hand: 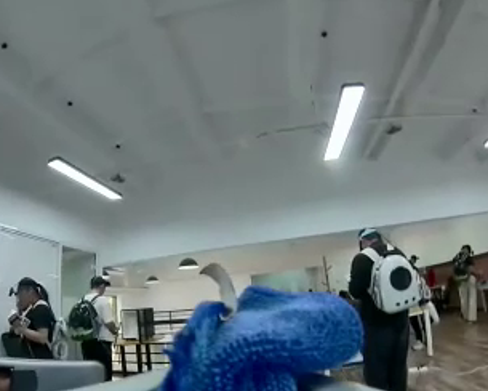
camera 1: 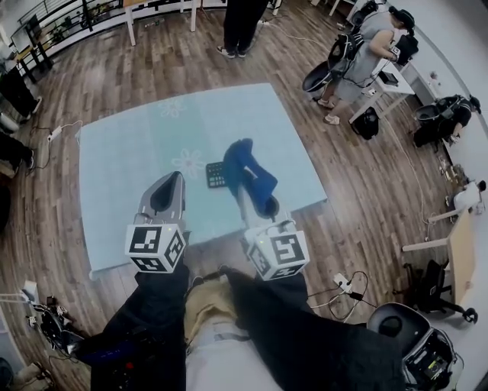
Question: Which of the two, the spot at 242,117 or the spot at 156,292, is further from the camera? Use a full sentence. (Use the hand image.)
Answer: Of the spot at 242,117 and the spot at 156,292, the more distant from the viewpoint is the spot at 156,292.

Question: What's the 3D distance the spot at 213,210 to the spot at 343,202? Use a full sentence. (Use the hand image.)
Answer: A string stretched from the spot at 213,210 to the spot at 343,202 would measure 222 cm.

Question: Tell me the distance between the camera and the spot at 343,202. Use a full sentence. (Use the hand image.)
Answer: Seen from the camera, the spot at 343,202 lies at a depth of 394 cm.

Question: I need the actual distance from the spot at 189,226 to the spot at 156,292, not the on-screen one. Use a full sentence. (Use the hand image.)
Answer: Measured point to point, the spot at 189,226 and the spot at 156,292 are 221 cm apart.

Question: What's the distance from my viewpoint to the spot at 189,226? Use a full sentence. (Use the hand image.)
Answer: From where the picture was taken, the spot at 189,226 is about 412 cm away.

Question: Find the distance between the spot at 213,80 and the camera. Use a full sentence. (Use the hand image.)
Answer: Relative to the camera, the spot at 213,80 sits at a depth of 273 cm.

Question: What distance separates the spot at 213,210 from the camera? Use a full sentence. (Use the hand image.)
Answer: The spot at 213,210 appears at a camera distance of 416 cm.

